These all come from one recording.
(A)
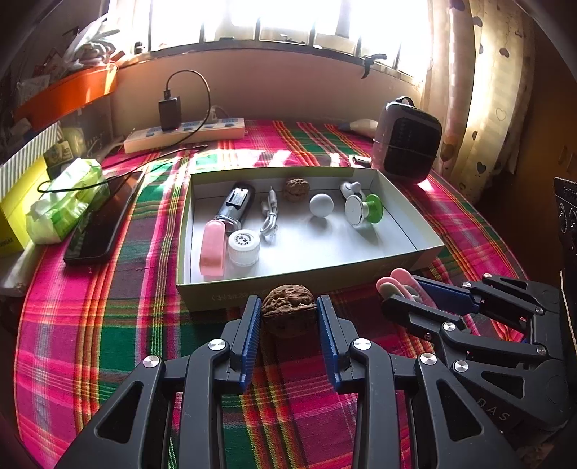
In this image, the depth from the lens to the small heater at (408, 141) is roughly 281 millimeters.
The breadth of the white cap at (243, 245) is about 26 millimeters.
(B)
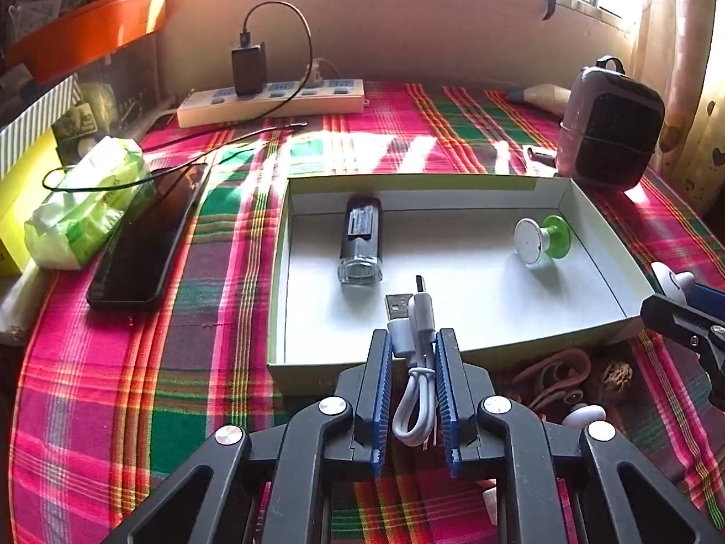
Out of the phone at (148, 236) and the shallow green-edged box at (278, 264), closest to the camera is the shallow green-edged box.
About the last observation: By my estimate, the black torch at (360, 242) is 209 millimeters from the camera.
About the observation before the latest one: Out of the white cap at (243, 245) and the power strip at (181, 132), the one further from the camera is the power strip.
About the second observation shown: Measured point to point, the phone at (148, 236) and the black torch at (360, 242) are 176 millimeters apart.
